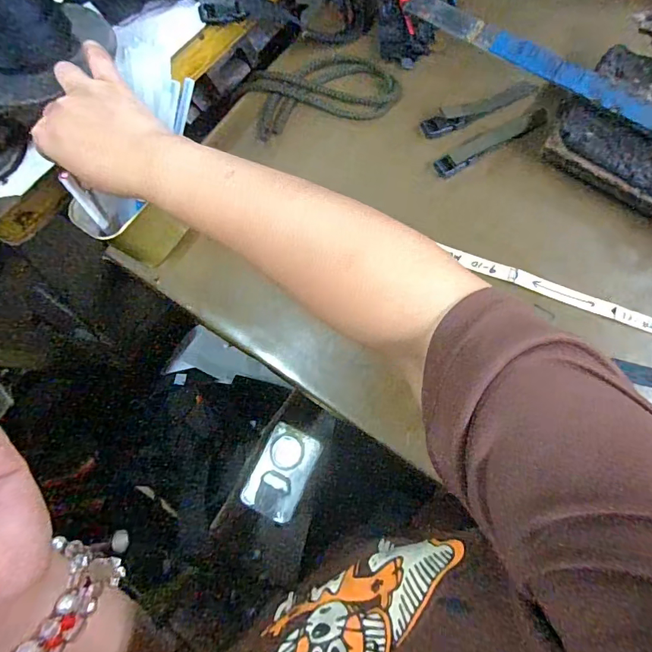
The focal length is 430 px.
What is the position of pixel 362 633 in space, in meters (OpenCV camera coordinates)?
(0.021, 0.164, 0.247)

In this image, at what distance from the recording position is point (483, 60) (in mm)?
462

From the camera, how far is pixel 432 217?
1.442ft

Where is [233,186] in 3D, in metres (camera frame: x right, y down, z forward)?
(-0.054, -0.084, 0.254)

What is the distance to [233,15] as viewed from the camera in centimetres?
43.0

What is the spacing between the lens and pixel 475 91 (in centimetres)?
45.3

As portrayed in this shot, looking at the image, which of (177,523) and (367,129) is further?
(177,523)

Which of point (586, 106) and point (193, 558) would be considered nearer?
point (586, 106)

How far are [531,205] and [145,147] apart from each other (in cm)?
35.7

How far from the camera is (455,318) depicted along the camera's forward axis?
0.642 ft

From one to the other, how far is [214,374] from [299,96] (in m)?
0.560

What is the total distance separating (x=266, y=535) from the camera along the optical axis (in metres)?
0.807

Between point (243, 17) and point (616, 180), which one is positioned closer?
point (616, 180)

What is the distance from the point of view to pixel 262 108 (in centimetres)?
47.6

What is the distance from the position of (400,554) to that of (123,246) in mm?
355

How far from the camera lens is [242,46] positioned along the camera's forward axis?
19.59 inches

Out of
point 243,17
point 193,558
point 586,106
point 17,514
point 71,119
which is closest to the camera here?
point 17,514

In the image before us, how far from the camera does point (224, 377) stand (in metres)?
0.870

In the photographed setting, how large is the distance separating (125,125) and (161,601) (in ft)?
2.433

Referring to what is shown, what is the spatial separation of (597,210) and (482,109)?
171mm

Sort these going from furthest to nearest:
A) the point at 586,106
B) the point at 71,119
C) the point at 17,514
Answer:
the point at 586,106 > the point at 71,119 > the point at 17,514

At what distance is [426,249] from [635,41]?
0.575 meters

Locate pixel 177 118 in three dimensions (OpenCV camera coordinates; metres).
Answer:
(-0.122, -0.173, 0.350)
